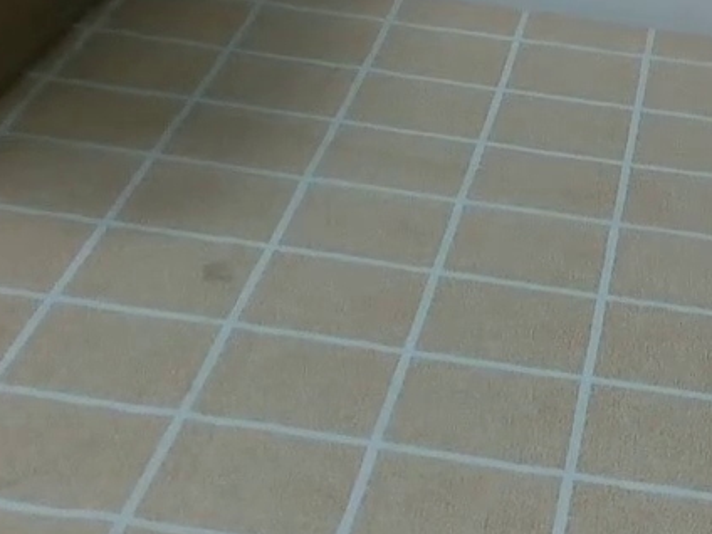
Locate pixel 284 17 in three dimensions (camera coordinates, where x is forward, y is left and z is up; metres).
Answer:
(0.568, 0.025, 0.090)

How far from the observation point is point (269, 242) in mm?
437

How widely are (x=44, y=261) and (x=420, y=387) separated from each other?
0.113 meters

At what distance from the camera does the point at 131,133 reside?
0.490m

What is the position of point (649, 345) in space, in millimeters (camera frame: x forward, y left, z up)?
(399, -78, -20)

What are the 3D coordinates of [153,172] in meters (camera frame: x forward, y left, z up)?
(0.470, 0.060, 0.028)

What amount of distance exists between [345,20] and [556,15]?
0.080 m

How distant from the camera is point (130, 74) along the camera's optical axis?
0.523m

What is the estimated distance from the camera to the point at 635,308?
0.413 metres

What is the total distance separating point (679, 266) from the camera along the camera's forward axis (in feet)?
1.420

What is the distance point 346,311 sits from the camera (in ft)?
1.344

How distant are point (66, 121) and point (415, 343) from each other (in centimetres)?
15.5

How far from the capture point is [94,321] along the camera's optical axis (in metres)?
0.403

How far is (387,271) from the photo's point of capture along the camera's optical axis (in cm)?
42.7

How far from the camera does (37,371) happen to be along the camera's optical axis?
383 millimetres
